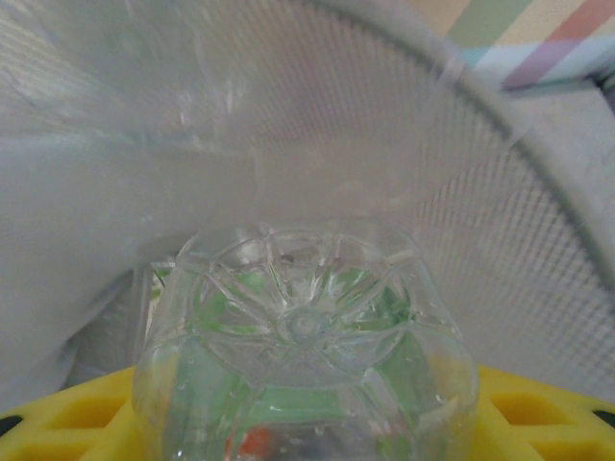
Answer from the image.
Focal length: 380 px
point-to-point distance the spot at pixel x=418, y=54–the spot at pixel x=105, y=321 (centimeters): 30.8
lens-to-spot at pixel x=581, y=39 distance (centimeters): 50.7
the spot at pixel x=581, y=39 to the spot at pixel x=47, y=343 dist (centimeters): 69.2
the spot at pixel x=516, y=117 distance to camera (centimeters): 12.2
